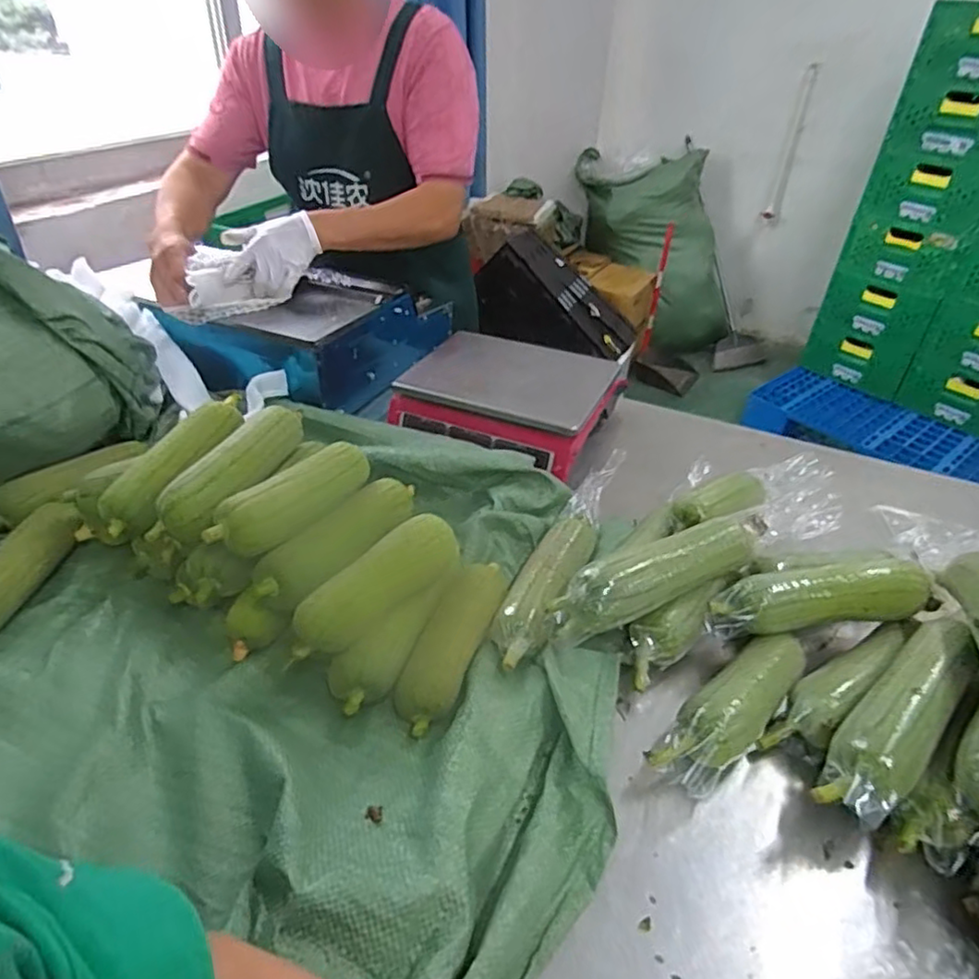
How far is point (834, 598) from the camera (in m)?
0.648
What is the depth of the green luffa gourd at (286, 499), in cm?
69.1
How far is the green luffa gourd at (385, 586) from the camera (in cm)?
64.0
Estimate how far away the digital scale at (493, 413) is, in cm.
100.5
